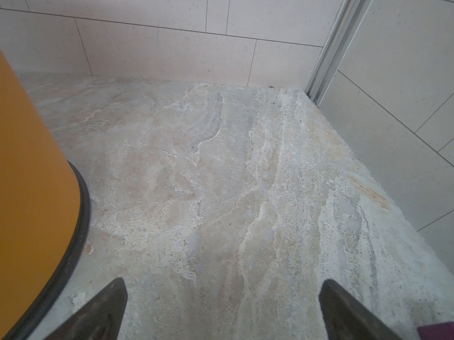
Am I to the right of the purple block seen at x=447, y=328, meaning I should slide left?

no

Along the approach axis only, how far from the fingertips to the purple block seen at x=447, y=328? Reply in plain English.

The approach depth from the fingertips to the purple block seen at x=447, y=328 is about 17 millimeters.

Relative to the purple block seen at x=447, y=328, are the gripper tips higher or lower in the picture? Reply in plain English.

In the picture, the gripper tips appear higher than the purple block seen at x=447, y=328.

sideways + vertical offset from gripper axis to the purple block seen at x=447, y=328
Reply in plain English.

To line the gripper up with the purple block seen at x=447, y=328 in its own frame, it should move 157 millimeters right and 65 millimeters down.

